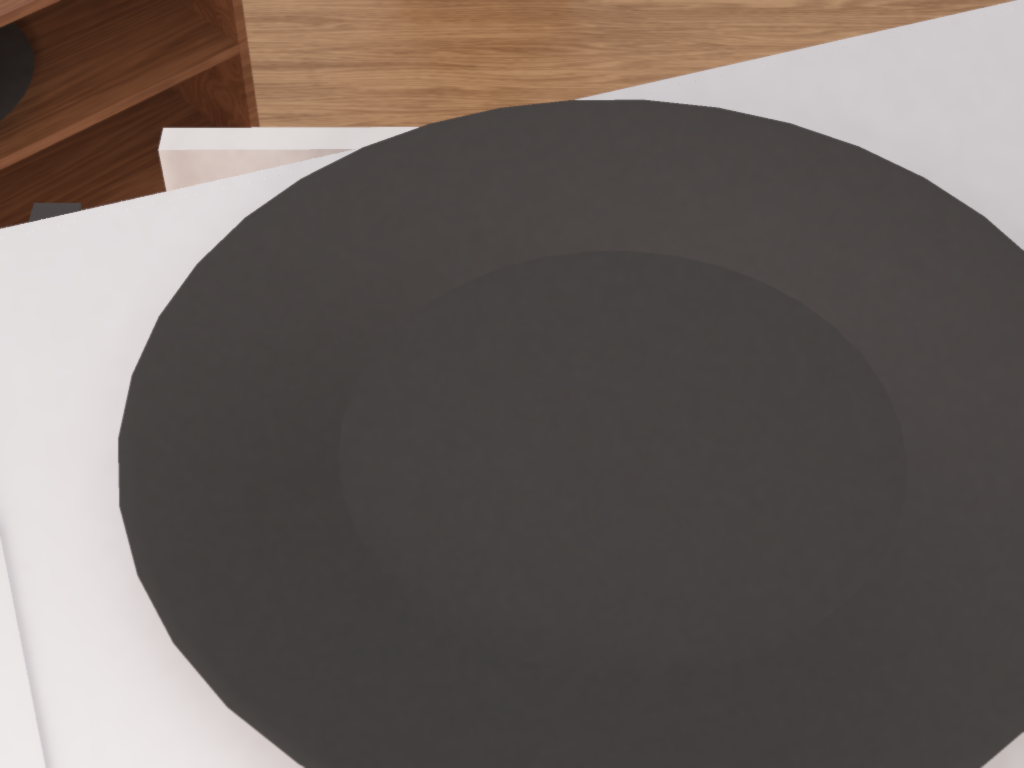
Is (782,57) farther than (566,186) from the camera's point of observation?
Yes

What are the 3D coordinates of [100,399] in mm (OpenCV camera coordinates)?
(-105, 4, 455)

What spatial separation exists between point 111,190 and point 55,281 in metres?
1.350

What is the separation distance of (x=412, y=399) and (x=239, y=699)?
0.338ft

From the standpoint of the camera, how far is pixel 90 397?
455mm

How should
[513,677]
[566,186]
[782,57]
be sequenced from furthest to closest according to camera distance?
[782,57] → [566,186] → [513,677]

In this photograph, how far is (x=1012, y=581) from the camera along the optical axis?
0.397m

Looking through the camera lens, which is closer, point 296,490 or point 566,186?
point 296,490

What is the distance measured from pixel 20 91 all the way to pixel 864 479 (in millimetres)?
1369

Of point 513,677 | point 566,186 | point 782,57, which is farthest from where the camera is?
point 782,57

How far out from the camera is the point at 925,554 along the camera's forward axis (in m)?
0.409

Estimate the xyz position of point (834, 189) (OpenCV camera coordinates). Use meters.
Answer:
(0.089, -0.053, 0.488)

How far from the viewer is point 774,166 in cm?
49.5

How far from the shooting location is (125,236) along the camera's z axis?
0.498 meters

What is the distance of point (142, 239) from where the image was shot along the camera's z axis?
49.7 centimetres

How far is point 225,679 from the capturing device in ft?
1.233

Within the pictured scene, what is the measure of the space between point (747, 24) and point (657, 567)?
7.874 ft

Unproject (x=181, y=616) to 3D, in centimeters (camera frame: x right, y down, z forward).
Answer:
(-7.2, 5.1, 38.7)

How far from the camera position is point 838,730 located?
1.217 ft

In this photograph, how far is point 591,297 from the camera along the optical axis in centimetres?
47.3

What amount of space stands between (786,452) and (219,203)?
0.592 ft

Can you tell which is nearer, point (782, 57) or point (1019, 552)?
point (1019, 552)

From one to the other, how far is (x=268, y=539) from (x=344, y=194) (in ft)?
0.386
